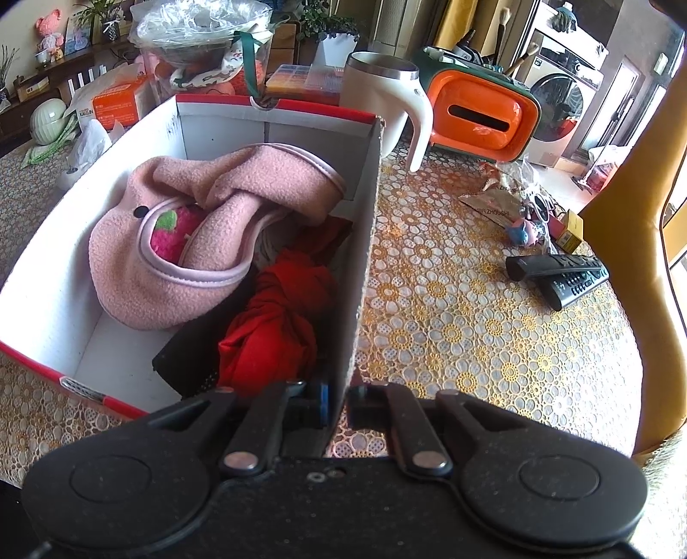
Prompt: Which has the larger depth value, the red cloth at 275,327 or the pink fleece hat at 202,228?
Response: the pink fleece hat

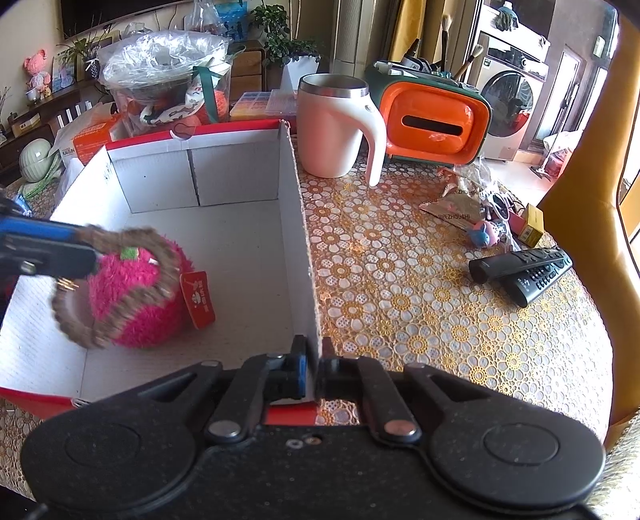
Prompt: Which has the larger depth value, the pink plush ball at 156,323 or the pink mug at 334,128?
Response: the pink mug

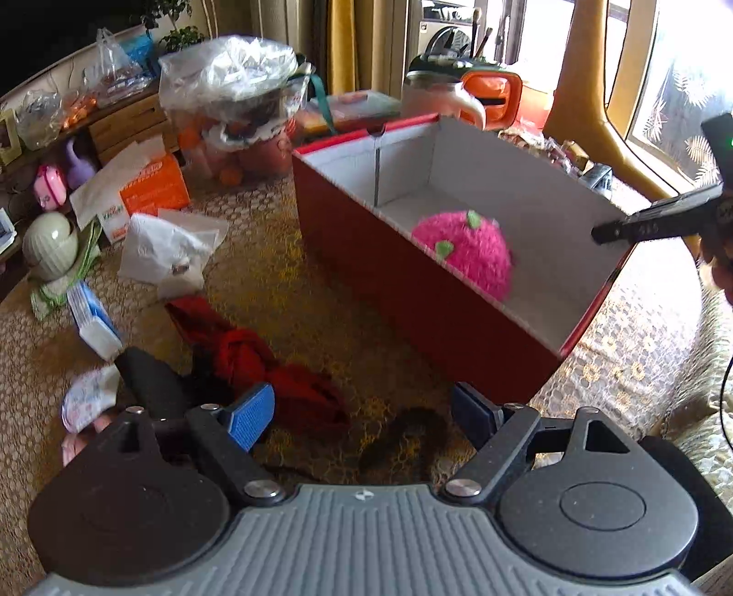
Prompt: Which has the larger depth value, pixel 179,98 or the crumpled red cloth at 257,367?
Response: pixel 179,98

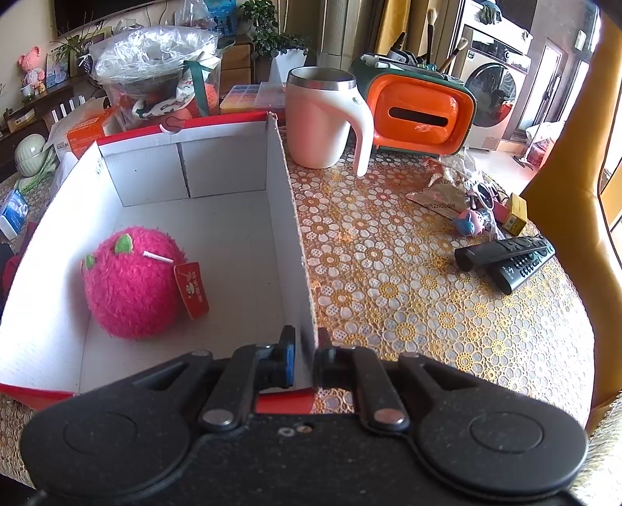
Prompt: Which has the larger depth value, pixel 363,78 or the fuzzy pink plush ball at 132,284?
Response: pixel 363,78

